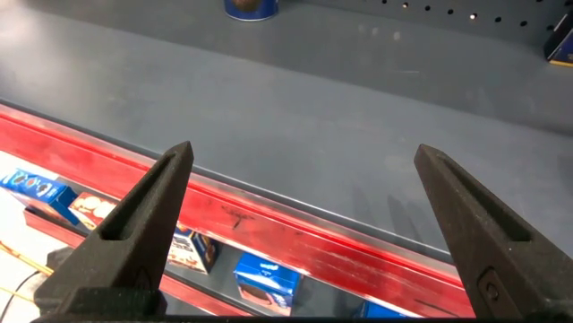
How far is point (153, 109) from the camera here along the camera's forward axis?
23.8 cm

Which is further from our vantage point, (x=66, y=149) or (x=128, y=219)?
(x=66, y=149)

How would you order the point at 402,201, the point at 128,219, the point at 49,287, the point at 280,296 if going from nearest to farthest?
1. the point at 49,287
2. the point at 128,219
3. the point at 402,201
4. the point at 280,296

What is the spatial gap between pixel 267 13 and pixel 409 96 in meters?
0.18

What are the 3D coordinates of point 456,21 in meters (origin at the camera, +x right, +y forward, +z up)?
(0.193, 0.327, 0.154)

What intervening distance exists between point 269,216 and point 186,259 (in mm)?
374

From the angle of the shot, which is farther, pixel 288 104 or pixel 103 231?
pixel 288 104

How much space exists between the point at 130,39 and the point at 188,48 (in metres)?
0.06

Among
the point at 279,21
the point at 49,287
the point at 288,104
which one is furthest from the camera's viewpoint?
the point at 279,21

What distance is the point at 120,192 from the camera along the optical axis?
0.771 feet

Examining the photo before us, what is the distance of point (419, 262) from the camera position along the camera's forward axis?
0.543 feet

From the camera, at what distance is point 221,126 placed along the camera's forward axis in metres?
0.23

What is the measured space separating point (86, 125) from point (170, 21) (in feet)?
0.51

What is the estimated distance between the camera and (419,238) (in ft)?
0.57

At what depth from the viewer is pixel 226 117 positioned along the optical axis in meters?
0.23

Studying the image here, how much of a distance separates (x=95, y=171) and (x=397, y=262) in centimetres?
22.9

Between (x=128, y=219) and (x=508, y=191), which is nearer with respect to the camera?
(x=128, y=219)

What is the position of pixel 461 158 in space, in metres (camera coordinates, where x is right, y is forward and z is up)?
(0.126, 0.208, 0.001)

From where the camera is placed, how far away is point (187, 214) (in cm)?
21.3

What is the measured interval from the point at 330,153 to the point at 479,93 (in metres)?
0.15

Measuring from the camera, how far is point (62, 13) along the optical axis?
13.02 inches

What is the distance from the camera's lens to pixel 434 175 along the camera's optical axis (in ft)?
0.35

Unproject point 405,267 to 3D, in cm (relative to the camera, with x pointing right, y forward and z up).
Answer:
(6.9, 16.7, -6.2)
